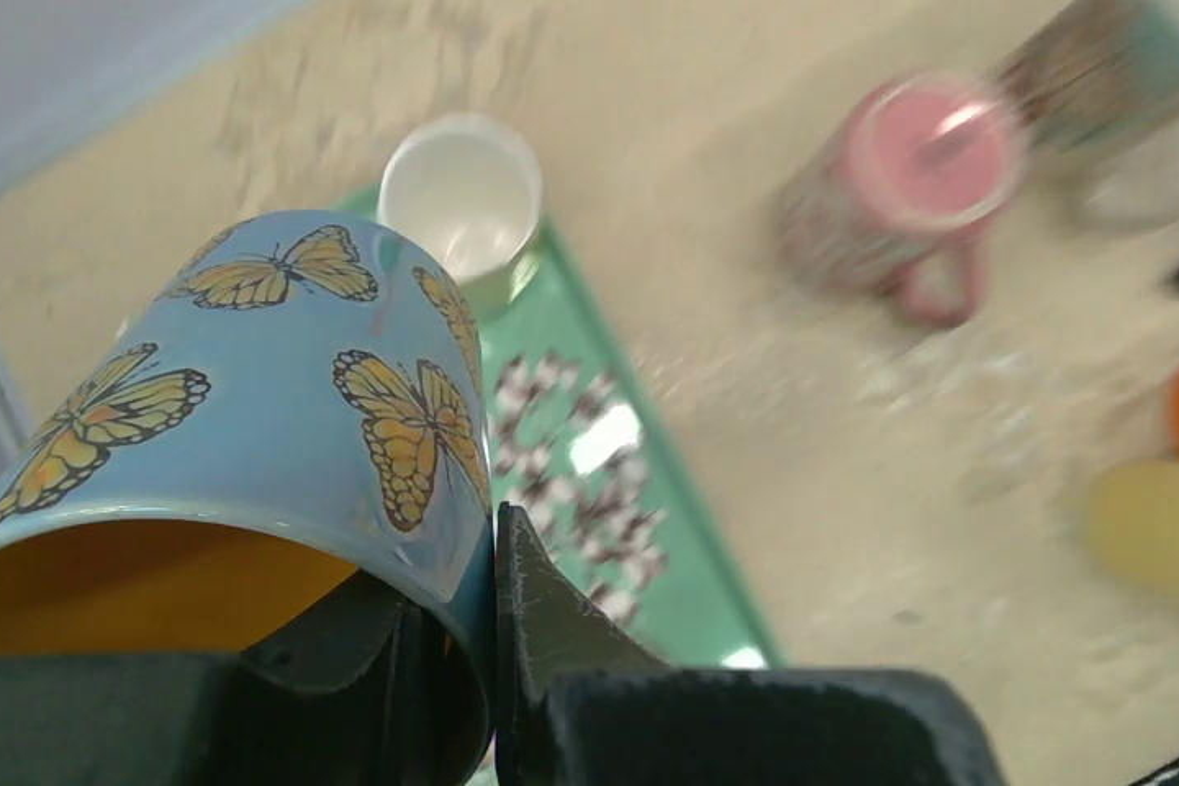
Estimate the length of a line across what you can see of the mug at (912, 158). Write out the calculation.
Actual size ~ 12.0 cm
Opposite edges: (863, 290), (944, 73)
Size in the image = sqrt((944 - 863)**2 + (290 - 73)**2) = 232 px
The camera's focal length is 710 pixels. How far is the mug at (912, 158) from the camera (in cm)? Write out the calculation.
Depth = focal length * actual size / size in the image = 710 * 12.0 / 232 = 36.7 cm
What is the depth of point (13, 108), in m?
0.49
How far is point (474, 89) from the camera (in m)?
0.48
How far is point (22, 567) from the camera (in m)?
0.10
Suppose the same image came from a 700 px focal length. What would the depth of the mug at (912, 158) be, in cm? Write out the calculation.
Depth = focal length * actual size / size in the image = 700 * 12.0 / 232 = 36.2 cm
